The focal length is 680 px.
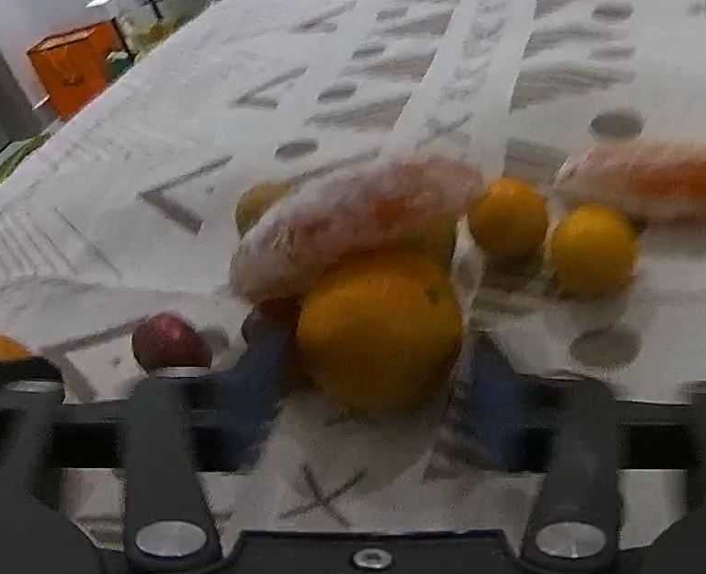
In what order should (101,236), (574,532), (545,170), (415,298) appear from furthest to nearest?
1. (101,236)
2. (545,170)
3. (415,298)
4. (574,532)

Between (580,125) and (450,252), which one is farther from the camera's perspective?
(580,125)

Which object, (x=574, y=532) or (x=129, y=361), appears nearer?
(x=574, y=532)

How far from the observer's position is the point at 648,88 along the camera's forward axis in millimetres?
227

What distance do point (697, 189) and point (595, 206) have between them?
31 mm

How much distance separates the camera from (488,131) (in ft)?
0.776

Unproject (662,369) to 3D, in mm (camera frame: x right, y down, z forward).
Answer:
(76, 22, 155)

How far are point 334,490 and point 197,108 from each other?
10.10 inches

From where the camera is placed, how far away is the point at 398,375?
16.0 centimetres

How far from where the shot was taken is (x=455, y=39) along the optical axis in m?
0.312

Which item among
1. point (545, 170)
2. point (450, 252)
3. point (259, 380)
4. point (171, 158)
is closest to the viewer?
point (259, 380)

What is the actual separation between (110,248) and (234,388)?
0.195 meters

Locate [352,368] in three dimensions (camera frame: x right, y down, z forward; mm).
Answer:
(0, 19, 162)

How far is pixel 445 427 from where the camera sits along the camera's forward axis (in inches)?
6.63

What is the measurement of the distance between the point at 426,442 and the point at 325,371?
3.1cm

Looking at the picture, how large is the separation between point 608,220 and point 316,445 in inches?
3.85

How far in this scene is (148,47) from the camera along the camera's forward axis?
6.556 ft

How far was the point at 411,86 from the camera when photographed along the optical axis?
11.28 inches

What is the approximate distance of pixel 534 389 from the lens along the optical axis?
0.320ft

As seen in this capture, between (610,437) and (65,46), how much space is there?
253.2cm

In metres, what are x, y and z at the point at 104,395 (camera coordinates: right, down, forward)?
(-0.083, 0.039, 0.218)

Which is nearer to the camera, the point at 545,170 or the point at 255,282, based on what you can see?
the point at 255,282

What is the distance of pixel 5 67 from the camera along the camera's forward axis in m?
2.404
